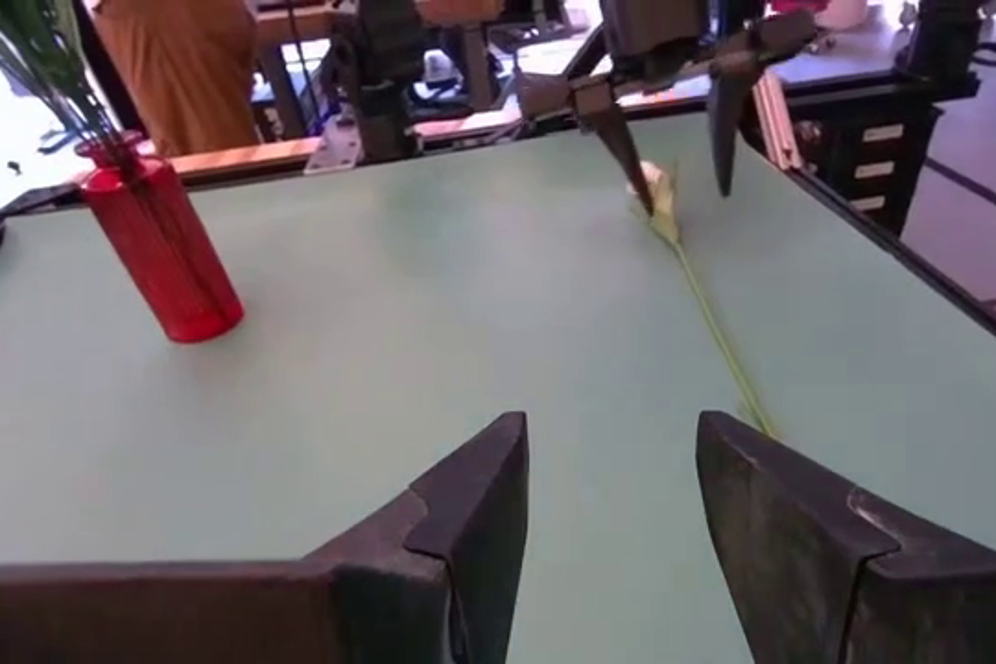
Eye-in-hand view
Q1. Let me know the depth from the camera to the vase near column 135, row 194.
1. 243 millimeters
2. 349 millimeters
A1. 2

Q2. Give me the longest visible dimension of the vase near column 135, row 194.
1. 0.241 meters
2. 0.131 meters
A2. 2

